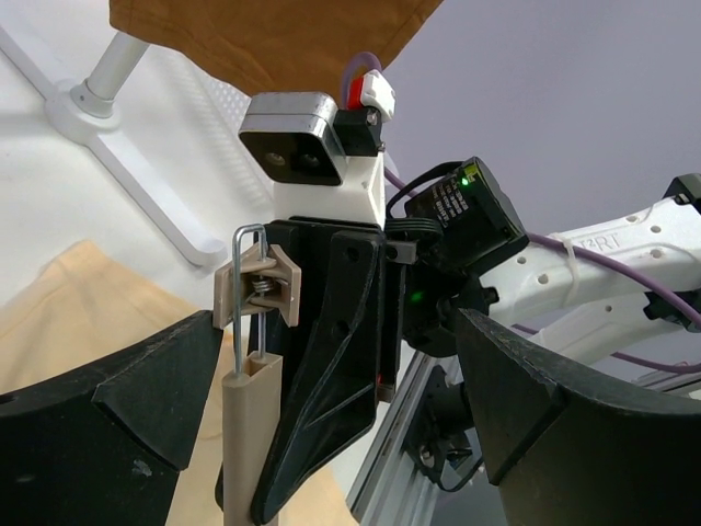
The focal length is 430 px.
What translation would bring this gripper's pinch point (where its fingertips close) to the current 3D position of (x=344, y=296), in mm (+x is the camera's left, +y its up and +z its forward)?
(-2, 4, 37)

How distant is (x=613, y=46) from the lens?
0.64 metres

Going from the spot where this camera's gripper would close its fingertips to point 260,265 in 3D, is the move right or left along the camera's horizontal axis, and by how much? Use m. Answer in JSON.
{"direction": "left", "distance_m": 0.027}

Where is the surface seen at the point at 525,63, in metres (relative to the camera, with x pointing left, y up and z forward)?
(-0.279, 0.335, 0.691)

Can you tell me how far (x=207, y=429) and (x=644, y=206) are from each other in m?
0.72

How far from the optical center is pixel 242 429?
14.9 cm

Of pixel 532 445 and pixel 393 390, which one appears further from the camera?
pixel 393 390

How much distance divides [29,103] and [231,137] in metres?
0.25

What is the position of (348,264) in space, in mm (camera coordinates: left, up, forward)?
(2, 2, 188)

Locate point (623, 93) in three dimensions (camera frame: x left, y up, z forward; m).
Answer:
(-0.415, 0.270, 0.652)

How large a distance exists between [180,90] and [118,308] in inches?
13.57

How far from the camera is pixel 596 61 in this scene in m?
0.65

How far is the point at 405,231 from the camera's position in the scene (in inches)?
9.61

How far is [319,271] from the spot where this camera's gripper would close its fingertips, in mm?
56

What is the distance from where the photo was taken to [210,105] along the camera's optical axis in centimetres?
59.2

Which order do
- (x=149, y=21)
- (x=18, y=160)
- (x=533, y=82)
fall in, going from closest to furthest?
(x=149, y=21)
(x=18, y=160)
(x=533, y=82)

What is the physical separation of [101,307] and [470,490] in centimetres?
53.3

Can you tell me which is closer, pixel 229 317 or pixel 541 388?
pixel 541 388

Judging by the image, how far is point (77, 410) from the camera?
2.86 inches

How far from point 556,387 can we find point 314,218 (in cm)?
15.7

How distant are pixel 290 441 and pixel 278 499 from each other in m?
0.02

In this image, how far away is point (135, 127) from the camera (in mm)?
459

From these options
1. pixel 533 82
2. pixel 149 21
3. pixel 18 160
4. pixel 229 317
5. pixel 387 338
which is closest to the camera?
pixel 229 317

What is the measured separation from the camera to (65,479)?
70mm

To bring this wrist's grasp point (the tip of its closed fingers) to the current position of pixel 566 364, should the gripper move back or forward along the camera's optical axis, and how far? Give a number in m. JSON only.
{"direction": "back", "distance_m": 0.057}

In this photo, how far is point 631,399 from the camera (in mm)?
68

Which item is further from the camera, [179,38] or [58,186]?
[58,186]
